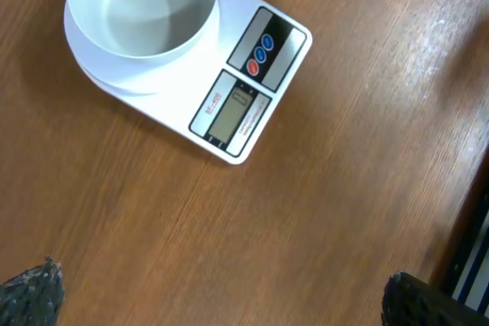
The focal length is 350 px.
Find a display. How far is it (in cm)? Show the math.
Location: (239, 101)
Edges: (217, 138), (244, 92)
Span in pixels = sqrt((244 - 217)^2 + (138 - 92)^2) = 53 px
Real span ≈ 5.1 cm
Distance from the camera = focal length * real span / span in pixels = 350 * 5.1 / 53 = 33.7 cm
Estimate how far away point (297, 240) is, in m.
0.338
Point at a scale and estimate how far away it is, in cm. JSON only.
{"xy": [210, 94], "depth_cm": 32.7}
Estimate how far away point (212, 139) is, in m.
0.326
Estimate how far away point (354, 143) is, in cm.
34.6
